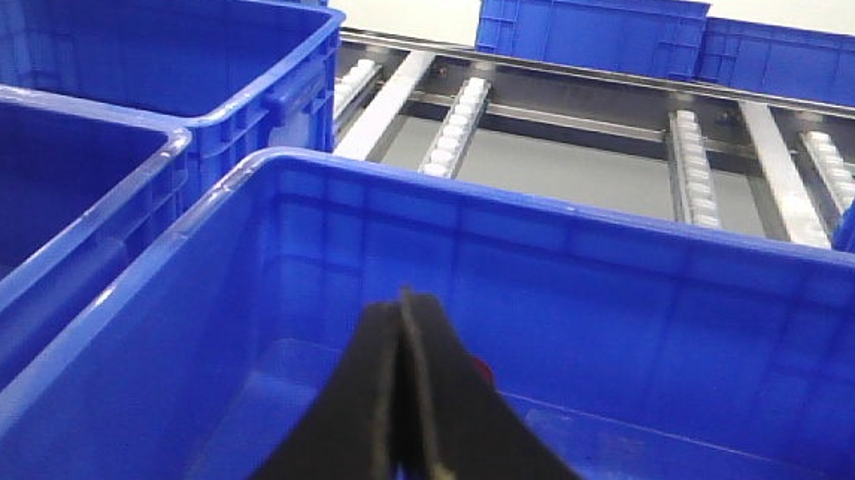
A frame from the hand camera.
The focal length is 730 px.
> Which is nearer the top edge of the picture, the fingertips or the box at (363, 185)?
the box at (363, 185)
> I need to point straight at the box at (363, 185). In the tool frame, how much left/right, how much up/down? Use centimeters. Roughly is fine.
2cm left; 12cm down
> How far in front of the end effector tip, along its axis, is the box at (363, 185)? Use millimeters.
about 349mm
